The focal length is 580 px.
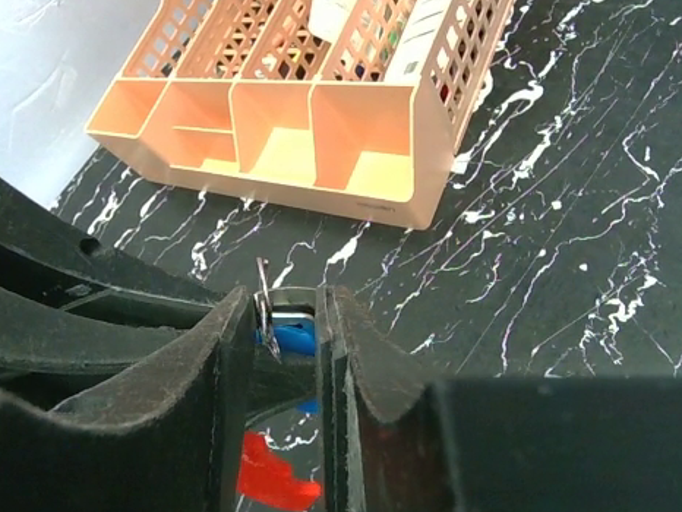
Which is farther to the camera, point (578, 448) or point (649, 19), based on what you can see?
point (649, 19)

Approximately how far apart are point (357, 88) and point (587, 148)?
0.535ft

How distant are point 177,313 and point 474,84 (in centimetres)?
35.8

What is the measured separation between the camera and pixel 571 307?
35.7 centimetres

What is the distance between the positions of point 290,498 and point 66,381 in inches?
4.85

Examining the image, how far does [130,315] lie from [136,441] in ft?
0.429

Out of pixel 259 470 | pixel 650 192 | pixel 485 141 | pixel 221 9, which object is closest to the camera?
pixel 259 470

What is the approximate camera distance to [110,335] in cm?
15.3

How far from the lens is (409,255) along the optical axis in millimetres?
422

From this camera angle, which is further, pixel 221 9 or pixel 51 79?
pixel 51 79

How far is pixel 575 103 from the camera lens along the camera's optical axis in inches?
16.44

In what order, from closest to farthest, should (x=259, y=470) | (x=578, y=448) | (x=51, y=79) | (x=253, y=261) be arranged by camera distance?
(x=578, y=448)
(x=259, y=470)
(x=253, y=261)
(x=51, y=79)

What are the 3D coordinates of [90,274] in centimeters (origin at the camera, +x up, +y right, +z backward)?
(-0.5, -7.2, -16.2)

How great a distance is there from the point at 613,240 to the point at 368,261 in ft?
0.544

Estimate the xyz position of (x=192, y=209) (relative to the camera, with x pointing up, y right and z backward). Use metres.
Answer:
(0.044, -0.142, -0.544)

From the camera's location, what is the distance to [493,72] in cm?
46.2

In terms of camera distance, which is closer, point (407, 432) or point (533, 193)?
point (407, 432)

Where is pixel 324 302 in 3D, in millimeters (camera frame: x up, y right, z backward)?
(-10, -4, -128)

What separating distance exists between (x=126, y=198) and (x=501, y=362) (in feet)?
1.383

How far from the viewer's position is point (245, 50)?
22.07 inches

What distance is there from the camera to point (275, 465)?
0.773ft

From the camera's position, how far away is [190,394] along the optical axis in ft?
0.251

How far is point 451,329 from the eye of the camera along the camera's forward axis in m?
0.383
